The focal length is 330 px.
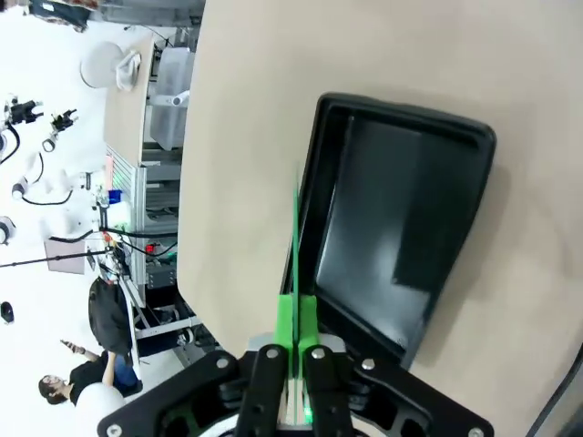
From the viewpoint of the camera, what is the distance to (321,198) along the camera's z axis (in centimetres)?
27.2

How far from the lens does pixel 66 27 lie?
1881 millimetres

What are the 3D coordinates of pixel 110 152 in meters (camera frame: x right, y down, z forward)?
(-1.162, -0.480, 1.841)

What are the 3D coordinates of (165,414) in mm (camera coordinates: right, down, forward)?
(-36, 54, 78)

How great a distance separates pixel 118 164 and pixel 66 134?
1.00 m

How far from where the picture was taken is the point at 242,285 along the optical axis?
16.28 inches

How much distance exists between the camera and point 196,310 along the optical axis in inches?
21.40

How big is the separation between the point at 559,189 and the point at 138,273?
167.9cm

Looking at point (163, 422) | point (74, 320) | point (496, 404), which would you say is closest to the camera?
point (163, 422)

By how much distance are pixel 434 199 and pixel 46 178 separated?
244.8 cm

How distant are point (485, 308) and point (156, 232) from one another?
1.51 metres

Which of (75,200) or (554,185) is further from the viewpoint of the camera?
(75,200)

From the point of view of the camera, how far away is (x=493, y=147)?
15.2cm

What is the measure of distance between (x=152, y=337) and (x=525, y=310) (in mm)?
2349

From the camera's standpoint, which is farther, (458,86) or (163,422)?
(458,86)

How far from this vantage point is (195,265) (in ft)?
1.73

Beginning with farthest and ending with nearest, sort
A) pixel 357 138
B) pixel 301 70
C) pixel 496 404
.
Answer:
1. pixel 301 70
2. pixel 357 138
3. pixel 496 404

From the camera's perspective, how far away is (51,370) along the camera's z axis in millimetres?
2197

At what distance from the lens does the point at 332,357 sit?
10.5 centimetres

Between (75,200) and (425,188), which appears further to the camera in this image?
(75,200)

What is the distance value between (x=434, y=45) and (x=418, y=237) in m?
0.14

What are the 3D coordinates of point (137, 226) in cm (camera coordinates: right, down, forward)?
(-72.7, -0.3, 142.3)

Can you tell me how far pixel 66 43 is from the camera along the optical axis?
1.94 m
